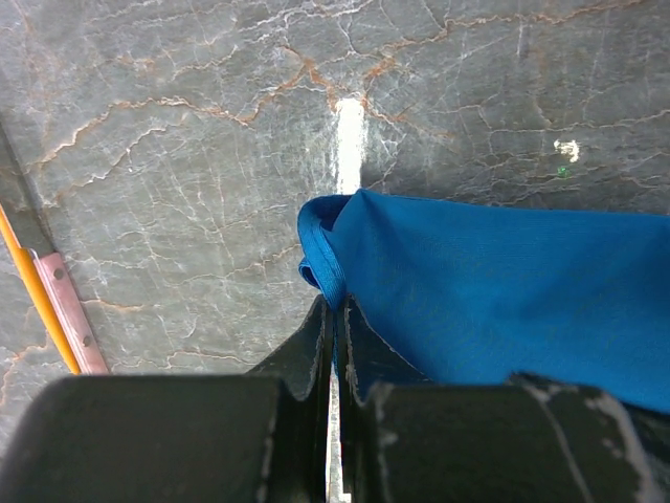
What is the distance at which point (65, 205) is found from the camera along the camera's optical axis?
0.737ft

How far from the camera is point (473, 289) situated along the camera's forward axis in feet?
0.56

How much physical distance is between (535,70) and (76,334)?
0.28 metres

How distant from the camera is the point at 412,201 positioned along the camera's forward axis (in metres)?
0.16

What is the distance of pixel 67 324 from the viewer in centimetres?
24.6

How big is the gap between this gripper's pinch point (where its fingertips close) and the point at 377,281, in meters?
0.03

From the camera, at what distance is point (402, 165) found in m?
0.17

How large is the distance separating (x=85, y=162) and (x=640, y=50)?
0.24 meters

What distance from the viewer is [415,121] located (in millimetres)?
158

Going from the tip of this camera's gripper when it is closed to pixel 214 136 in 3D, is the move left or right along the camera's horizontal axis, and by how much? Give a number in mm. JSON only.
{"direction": "left", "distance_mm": 55}

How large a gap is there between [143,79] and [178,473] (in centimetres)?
19.6

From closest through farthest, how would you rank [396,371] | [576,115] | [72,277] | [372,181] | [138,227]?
1. [396,371]
2. [576,115]
3. [372,181]
4. [138,227]
5. [72,277]

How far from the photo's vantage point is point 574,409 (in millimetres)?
32

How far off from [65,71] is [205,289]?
12.4cm

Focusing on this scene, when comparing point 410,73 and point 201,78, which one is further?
point 201,78

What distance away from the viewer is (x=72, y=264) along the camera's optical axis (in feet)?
0.79

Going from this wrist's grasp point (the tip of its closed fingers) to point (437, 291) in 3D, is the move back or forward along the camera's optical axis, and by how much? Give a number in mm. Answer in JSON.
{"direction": "forward", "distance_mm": 24}

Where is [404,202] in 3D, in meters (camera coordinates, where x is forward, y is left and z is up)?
(0.157, -0.024, 0.019)

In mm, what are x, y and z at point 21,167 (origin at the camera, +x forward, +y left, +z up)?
(223, 176, 47)

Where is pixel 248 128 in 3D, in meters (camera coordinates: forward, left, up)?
(0.178, 0.040, 0.054)

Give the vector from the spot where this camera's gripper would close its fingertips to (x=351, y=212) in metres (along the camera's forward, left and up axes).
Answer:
(0.001, -0.005, 0.034)

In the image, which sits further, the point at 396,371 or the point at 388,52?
the point at 388,52

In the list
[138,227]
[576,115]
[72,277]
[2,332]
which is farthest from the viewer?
[2,332]

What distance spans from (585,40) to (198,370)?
0.24 metres

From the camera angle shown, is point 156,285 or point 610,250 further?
point 156,285

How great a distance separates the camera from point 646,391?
0.17 m

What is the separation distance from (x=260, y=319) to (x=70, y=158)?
0.13 m
